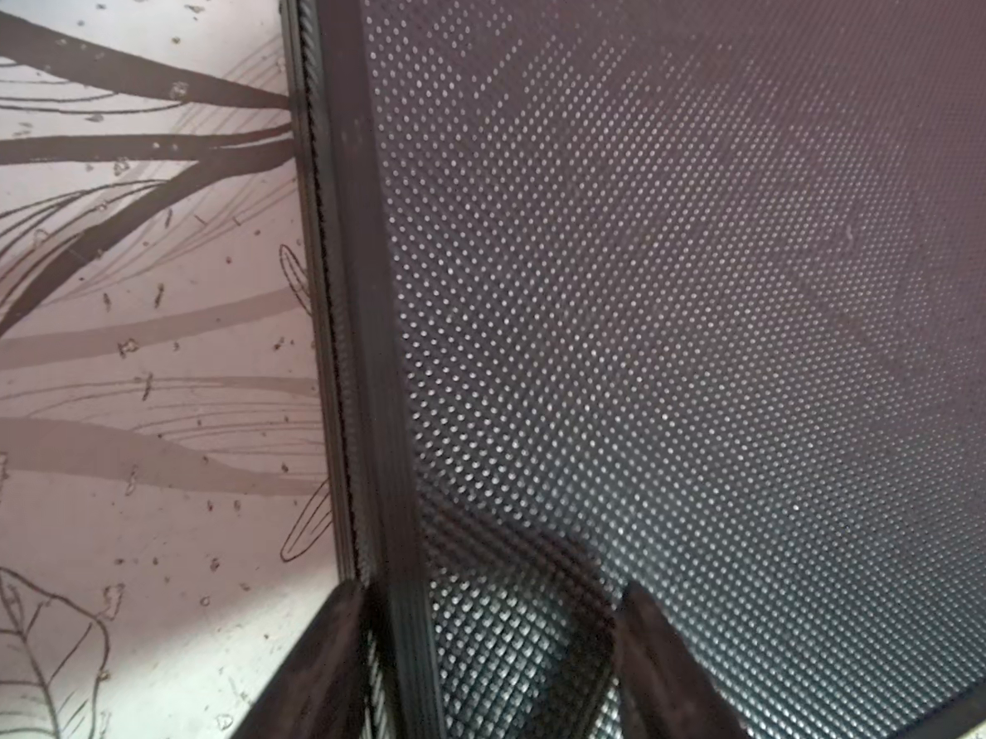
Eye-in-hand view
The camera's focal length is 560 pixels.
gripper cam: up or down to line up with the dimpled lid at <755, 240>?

up

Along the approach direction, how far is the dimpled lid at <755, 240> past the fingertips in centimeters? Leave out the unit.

5.4

